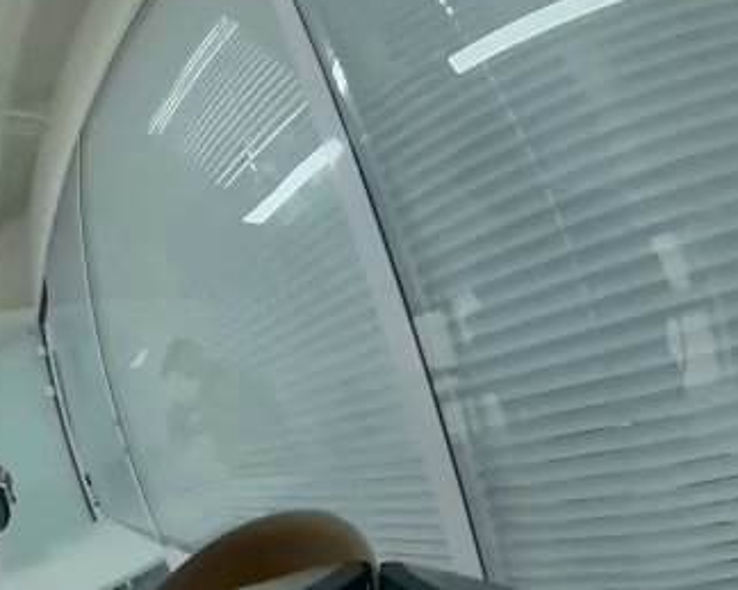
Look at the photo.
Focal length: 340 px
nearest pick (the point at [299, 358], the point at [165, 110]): point at [299, 358]
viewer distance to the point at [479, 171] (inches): 12.3
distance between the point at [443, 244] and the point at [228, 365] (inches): 15.1
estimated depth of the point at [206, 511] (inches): 23.8
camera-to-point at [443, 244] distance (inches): 13.0
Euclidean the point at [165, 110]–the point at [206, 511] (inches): 34.0
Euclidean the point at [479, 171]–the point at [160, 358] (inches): 27.4
